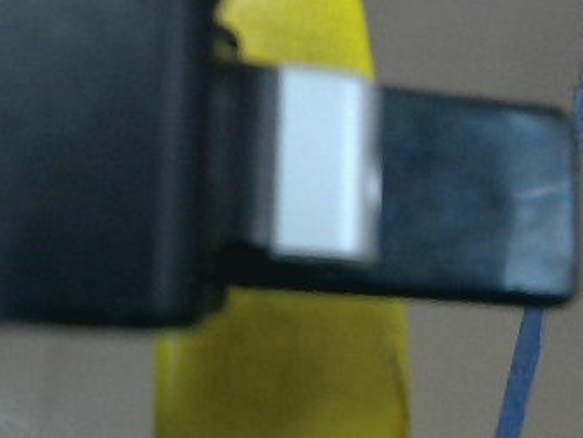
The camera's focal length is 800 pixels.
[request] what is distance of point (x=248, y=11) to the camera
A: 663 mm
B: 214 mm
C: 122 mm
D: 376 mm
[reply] C: 122 mm
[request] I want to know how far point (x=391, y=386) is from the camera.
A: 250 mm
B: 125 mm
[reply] B: 125 mm
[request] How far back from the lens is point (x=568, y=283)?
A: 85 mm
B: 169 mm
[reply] A: 85 mm
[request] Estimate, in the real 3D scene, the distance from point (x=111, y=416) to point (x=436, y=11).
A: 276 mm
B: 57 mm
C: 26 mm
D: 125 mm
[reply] A: 276 mm
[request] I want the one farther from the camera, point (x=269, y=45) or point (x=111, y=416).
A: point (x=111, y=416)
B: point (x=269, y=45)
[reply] A: point (x=111, y=416)
